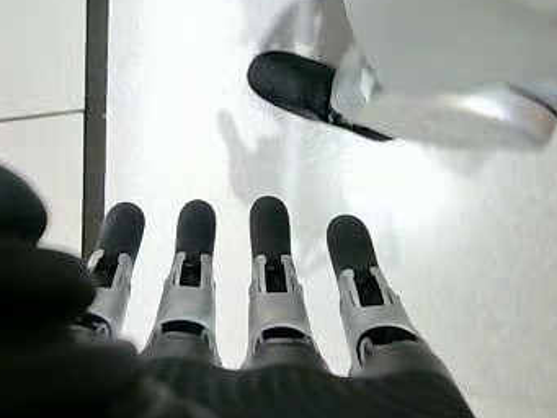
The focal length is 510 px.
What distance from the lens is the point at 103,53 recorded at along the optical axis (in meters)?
0.60

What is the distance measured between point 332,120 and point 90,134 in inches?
11.41

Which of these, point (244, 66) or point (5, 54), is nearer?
point (5, 54)

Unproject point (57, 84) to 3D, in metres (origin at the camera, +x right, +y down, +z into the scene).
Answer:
(-0.221, -0.124, 0.481)

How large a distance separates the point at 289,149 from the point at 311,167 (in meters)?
0.03

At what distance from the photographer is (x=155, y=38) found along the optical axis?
23.50 inches

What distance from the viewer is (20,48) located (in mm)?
416

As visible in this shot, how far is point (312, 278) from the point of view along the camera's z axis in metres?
0.66

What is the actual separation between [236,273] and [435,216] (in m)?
0.24

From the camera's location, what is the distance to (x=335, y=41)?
584 millimetres

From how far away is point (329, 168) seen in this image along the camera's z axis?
62.2 centimetres

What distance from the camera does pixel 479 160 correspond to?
1.981ft

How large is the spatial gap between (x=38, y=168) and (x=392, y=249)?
40.5 centimetres

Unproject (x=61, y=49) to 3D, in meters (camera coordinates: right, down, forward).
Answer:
(-0.218, -0.158, 0.477)

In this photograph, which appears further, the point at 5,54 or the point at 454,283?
the point at 454,283

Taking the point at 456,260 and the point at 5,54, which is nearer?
the point at 5,54

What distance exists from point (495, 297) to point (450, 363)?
92mm

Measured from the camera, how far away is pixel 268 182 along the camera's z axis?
0.63m

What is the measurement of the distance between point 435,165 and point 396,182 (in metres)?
0.05

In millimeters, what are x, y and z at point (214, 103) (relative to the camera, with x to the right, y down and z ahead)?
(-78, -129, 613)

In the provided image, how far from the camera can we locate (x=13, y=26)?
403mm
